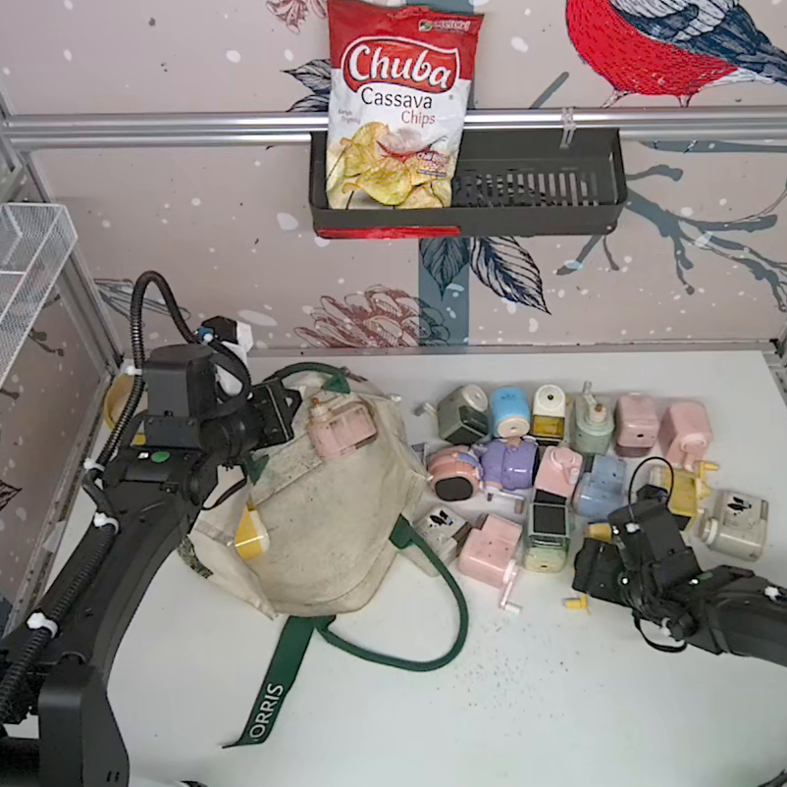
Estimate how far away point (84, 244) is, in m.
1.113
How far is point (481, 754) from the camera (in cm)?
84.0
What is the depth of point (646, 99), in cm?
95.6
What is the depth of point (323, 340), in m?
1.270
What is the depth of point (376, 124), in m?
0.865
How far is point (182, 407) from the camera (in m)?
0.640
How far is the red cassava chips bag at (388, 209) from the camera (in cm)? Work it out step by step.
Endpoints: (327, 209), (450, 209)
Actual size ~ 15.8 cm
Size in pixels = 450 - 327 = 123 px
Focal length ~ 710 px
Distance from the camera = focal length * actual size / size in pixels = 710 * 15.8 / 123 = 91.2 cm
